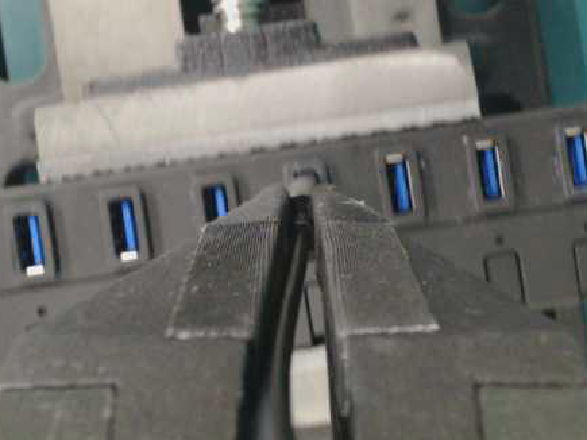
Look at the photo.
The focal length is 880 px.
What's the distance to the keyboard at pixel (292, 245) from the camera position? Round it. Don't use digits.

Not in the image

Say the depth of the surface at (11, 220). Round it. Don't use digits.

Twenty centimetres

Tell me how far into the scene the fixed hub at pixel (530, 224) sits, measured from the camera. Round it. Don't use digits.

Twenty centimetres

